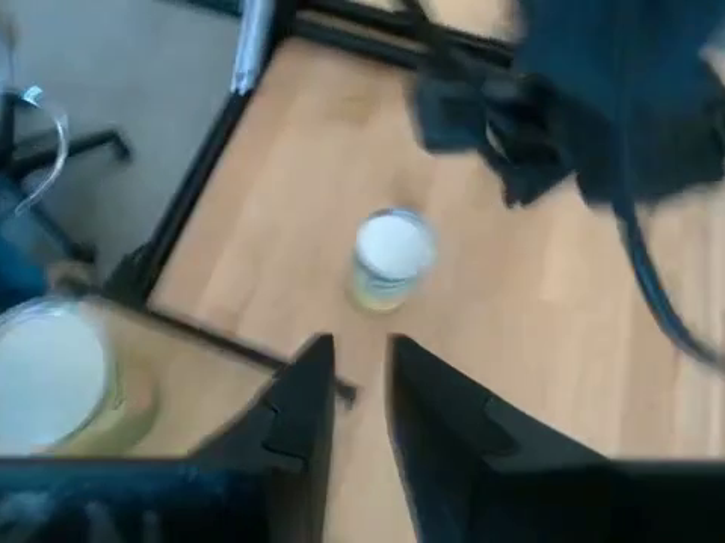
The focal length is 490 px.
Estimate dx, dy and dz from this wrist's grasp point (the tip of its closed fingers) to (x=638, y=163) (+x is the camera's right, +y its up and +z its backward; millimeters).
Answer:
(122, 67, -120)

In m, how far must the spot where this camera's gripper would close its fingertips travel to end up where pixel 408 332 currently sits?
0.39

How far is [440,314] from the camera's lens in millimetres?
507

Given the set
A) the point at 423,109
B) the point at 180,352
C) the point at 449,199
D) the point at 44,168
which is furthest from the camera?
the point at 44,168

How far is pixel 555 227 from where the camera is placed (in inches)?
21.98

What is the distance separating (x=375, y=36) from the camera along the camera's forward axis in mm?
624

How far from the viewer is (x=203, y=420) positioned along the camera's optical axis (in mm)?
306

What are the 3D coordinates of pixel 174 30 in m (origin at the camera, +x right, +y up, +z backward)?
(-0.661, 0.848, -1.663)

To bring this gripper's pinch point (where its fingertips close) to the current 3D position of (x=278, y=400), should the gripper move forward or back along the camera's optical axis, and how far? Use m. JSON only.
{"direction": "back", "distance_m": 0.040}

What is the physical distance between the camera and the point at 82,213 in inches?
54.22

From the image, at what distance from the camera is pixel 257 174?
54.8cm

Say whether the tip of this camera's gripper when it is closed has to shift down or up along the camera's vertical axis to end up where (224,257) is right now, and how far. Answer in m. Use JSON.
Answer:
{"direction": "up", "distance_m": 0.033}

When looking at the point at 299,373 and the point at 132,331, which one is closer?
the point at 299,373

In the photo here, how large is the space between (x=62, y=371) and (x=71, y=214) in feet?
4.51

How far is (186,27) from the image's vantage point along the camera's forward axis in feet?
5.48

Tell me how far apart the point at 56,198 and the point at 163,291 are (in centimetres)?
117.1

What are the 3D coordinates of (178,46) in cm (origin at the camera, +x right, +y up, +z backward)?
(-63.5, 78.2, -163.9)

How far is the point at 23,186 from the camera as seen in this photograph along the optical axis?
1353 millimetres

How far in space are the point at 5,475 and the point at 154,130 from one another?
1671 millimetres

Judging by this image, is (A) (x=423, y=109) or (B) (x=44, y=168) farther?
(B) (x=44, y=168)

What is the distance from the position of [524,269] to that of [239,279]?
300 mm

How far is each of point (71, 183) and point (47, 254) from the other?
240 millimetres

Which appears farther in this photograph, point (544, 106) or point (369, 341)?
point (369, 341)

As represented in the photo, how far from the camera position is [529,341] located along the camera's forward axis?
1.662 feet

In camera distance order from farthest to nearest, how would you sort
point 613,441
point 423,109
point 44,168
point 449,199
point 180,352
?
point 44,168, point 449,199, point 613,441, point 180,352, point 423,109

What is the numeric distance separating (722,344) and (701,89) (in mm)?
407

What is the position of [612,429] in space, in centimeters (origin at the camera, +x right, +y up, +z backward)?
(23.5, -14.9, -48.2)
